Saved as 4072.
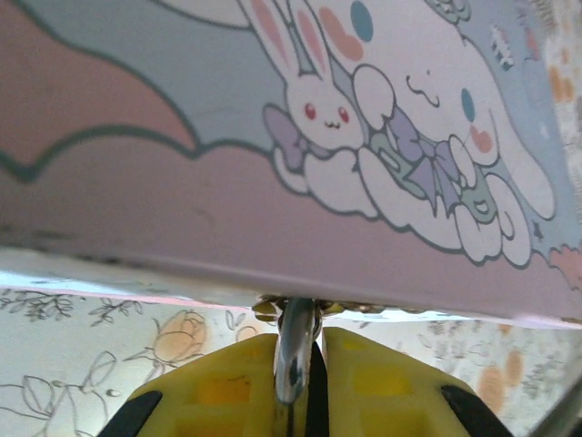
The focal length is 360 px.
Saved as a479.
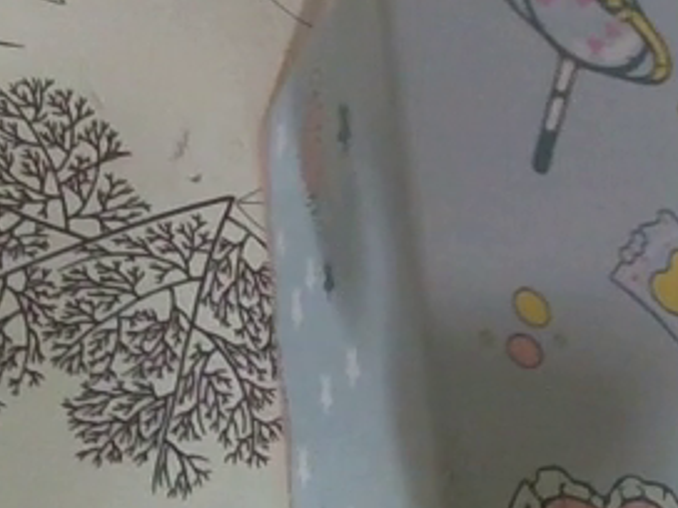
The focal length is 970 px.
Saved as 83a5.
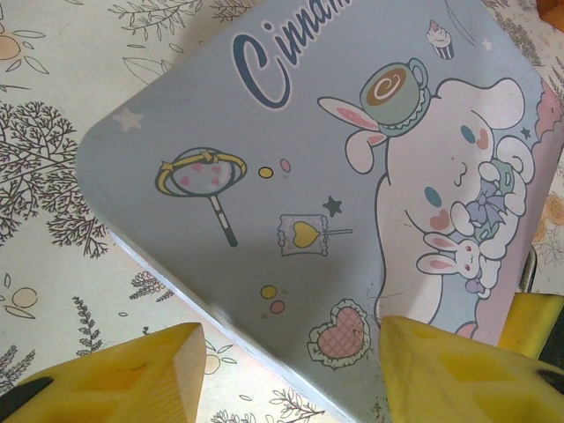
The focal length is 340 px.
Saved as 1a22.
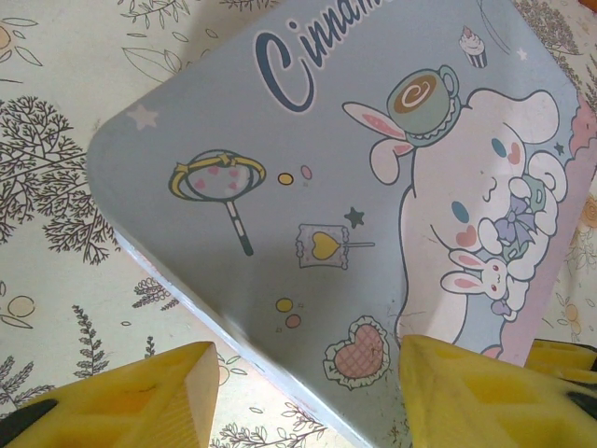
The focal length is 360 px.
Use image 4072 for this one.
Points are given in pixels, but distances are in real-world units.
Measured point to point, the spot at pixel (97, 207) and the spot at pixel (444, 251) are 5.4 cm apart.
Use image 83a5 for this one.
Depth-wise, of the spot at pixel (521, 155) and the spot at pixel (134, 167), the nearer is the spot at pixel (134, 167).
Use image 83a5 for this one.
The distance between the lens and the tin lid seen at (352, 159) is 10.3 cm.
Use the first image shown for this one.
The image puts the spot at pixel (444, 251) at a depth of 6.2 cm.
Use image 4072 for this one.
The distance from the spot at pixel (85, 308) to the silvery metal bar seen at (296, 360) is 7.6 cm.
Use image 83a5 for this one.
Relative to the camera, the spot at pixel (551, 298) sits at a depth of 11.5 cm.
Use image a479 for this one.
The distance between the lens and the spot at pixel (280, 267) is 15.5 cm.
